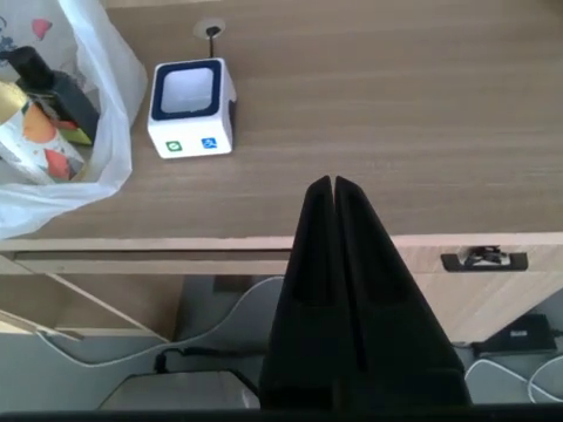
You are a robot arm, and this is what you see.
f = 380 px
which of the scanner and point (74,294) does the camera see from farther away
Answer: point (74,294)
